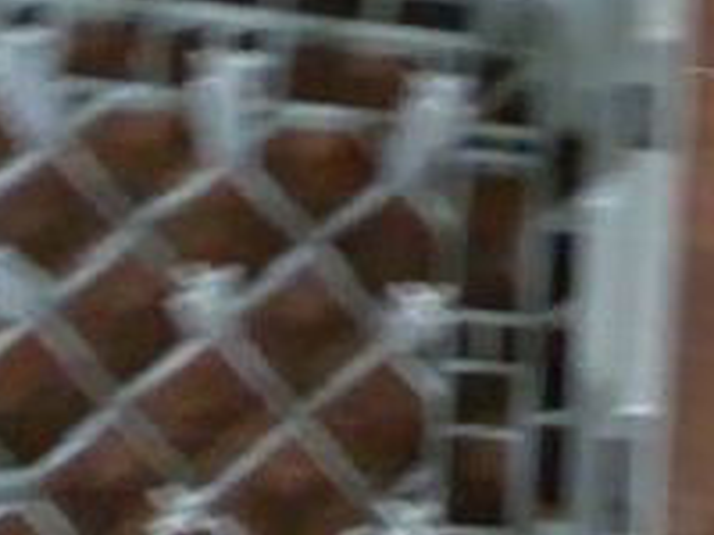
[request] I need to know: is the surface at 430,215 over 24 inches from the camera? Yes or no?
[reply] No.
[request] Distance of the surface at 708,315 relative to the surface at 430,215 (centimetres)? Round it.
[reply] 10 centimetres.
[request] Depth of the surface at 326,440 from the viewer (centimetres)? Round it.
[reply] 36 centimetres.
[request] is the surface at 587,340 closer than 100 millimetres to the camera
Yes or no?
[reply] No.
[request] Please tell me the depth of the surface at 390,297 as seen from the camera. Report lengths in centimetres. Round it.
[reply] 37 centimetres.
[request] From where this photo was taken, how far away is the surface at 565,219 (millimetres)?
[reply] 347 millimetres.
